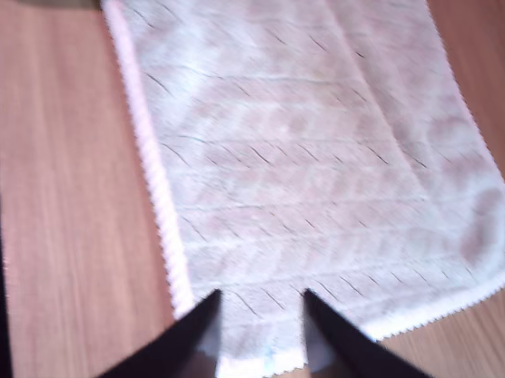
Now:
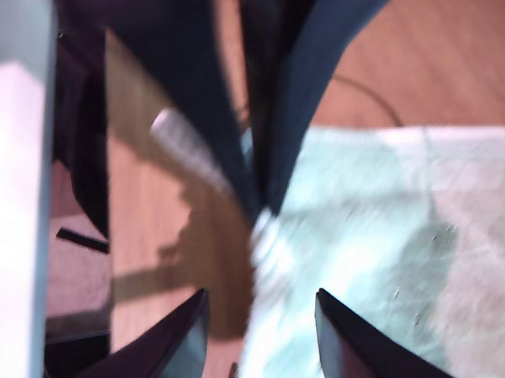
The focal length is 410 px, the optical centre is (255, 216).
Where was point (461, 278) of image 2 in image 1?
[290, 41]
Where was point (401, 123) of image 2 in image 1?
out of view
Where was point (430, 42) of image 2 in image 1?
out of view
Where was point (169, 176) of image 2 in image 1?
out of view
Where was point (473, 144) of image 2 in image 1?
out of view
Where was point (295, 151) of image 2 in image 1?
moved
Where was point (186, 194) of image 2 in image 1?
out of view
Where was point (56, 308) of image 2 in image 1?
out of view
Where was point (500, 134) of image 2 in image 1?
out of view
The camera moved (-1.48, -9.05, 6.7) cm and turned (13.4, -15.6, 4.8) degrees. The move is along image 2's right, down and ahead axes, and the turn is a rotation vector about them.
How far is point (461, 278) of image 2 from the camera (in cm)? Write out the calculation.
In image 1: (290, 41)
Lens distortion: small
With the camera's turn undone = (290, 41) rotated by (-13.4, 15.6, -4.8) degrees = (391, 133)
Disparity in y = 133 - 278 = -145 px
Pixels from centre = 133 - 216 = -83 px
Depth = (focal length * move down - pixels from centre * move ahead) / disparity = (410 * (-9.05) - (-83) * 6.7) / (-145) = (-3710.5 - (-556.1)) / (-145) = -3154.4 / (-145) = 21.8 cm
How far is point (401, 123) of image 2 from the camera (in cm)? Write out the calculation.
In image 1: out of view, so can't triangulate
Estimated depth ~ 27.5 cm
